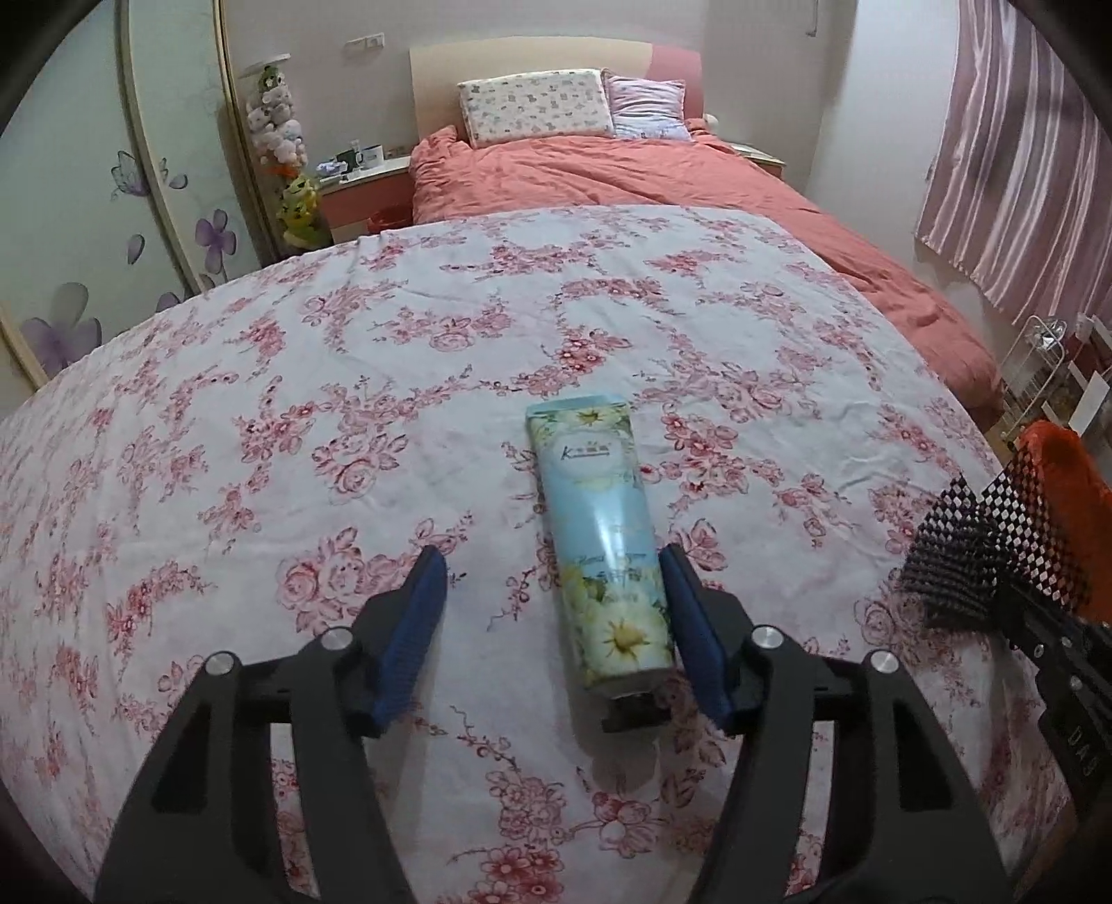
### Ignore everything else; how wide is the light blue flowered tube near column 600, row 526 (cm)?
3 centimetres wide.

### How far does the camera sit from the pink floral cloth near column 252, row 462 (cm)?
Its depth is about 15 centimetres.

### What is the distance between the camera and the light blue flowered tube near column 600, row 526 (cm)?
11 centimetres from the camera.

